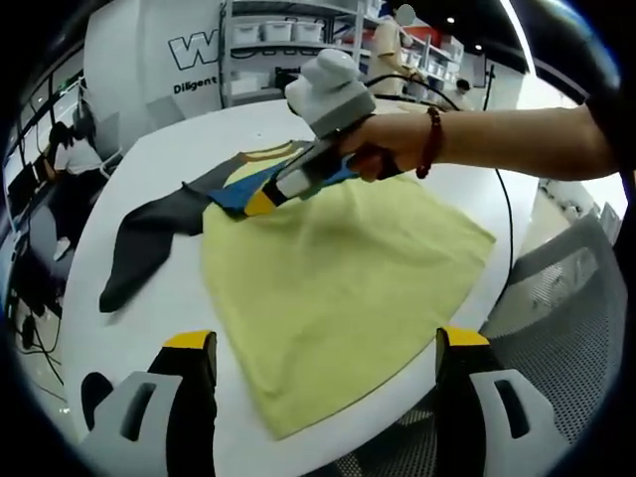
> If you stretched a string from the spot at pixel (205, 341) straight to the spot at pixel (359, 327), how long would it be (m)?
Close to 0.128 m.
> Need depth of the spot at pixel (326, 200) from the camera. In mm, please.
Close to 293 mm.
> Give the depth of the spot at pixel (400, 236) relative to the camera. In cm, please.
About 25.3 cm from the camera.
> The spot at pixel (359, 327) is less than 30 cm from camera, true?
Yes.
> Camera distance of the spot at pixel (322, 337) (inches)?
6.4 in.
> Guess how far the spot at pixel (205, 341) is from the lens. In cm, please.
That's 8.2 cm.
